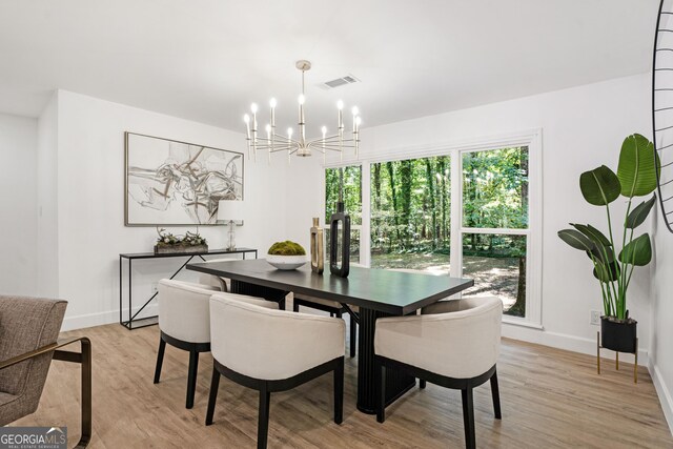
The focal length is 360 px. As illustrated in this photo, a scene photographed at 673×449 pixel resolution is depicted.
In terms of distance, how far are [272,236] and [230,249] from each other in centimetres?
106

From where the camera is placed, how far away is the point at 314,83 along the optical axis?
128 inches

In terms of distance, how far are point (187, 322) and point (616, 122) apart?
3.65 metres

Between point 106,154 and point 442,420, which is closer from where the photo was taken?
point 442,420

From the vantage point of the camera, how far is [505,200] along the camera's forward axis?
375 centimetres

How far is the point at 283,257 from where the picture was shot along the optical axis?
259cm

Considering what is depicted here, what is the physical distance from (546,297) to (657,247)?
3.27ft

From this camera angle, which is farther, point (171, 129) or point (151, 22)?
point (171, 129)

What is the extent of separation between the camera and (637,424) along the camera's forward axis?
2.04 m

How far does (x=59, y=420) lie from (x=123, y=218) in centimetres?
240

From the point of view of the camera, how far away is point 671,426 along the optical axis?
6.44ft

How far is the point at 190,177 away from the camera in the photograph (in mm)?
4484

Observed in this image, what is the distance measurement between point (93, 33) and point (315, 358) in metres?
2.55

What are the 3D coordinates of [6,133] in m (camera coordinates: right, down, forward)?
(-4.01, -1.11, 4.43)

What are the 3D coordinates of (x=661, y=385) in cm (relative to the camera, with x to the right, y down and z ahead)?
(205, 101, 229)

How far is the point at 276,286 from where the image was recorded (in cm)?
220

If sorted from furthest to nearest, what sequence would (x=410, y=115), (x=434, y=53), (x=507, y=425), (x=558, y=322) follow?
(x=410, y=115) > (x=558, y=322) > (x=434, y=53) > (x=507, y=425)

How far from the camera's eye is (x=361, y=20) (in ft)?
7.41

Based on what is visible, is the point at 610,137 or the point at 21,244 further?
the point at 21,244

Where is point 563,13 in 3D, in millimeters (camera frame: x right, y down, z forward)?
(1347, -1257, 2166)

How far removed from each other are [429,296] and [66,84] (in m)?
3.74

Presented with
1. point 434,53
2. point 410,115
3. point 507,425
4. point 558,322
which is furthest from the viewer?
point 410,115

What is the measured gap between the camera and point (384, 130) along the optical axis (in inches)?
181
